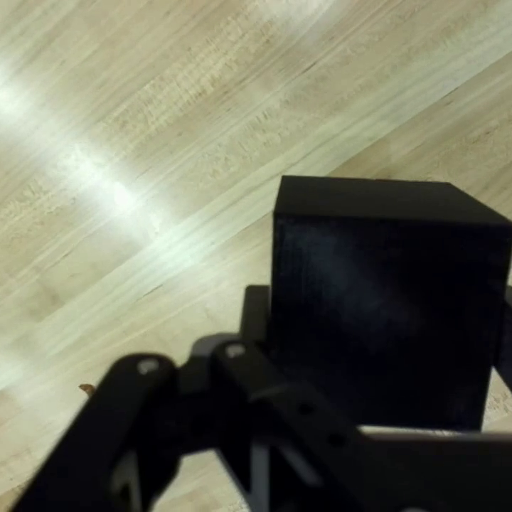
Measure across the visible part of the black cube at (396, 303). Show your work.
Real size ≈ 6.4 cm
Opposite edges: (271, 295), (502, 310)
Apparent size = sqrt((502 - 271)^2 + (310 - 295)^2) = 231 px
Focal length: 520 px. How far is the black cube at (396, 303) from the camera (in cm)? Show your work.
Distance = focal length * real size / apparent size = 520 * 6.4 / 231 = 14.4 cm
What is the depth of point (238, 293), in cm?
35.8
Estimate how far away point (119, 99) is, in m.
0.32
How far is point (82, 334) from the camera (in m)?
0.39
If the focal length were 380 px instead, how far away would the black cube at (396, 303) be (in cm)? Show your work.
Distance = focal length * real size / apparent size = 380 * 6.4 / 231 = 10.5 cm
